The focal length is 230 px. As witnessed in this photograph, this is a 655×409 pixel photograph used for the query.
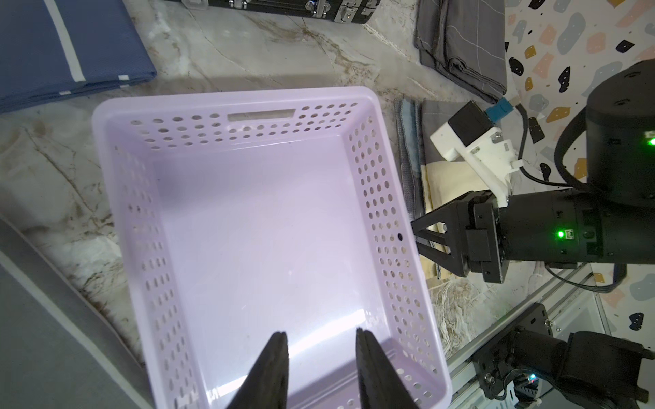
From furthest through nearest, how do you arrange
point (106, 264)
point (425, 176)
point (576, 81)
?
point (576, 81)
point (425, 176)
point (106, 264)

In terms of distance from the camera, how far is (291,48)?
1.025ft

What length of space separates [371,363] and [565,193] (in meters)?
0.21

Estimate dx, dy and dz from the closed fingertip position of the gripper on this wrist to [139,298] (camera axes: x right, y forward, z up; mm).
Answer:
(-128, 64, -8)

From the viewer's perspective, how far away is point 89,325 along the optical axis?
0.659ft

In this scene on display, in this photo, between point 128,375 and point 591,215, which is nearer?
point 591,215

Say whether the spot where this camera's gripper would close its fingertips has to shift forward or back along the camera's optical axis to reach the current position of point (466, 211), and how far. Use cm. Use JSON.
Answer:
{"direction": "forward", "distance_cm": 10.7}

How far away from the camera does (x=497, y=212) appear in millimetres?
199

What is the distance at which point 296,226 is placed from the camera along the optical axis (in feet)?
0.94

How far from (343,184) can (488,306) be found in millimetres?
326

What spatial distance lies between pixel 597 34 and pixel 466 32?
24.5cm

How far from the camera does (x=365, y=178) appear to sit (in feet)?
0.98

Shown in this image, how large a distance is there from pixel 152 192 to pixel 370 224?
248 mm

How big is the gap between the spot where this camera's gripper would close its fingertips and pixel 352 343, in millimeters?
236

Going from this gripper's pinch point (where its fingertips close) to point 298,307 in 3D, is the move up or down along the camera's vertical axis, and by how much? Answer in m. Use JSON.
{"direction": "down", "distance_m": 0.063}

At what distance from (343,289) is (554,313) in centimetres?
46.6

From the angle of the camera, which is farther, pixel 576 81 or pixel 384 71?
pixel 576 81

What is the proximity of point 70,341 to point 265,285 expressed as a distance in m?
0.17

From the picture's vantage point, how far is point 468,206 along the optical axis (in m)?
0.20

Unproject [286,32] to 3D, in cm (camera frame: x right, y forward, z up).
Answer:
(-5.2, 31.2, 22.4)

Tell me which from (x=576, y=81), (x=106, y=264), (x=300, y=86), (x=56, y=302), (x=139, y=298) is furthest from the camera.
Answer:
(x=576, y=81)

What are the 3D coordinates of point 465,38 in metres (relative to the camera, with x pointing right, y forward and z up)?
(0.264, 0.428, 0.298)

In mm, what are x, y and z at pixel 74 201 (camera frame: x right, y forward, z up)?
(-236, 216, 7)

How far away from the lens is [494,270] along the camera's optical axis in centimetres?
19.1

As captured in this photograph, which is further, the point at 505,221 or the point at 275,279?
the point at 275,279

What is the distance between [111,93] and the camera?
235 mm

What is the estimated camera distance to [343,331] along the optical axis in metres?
0.29
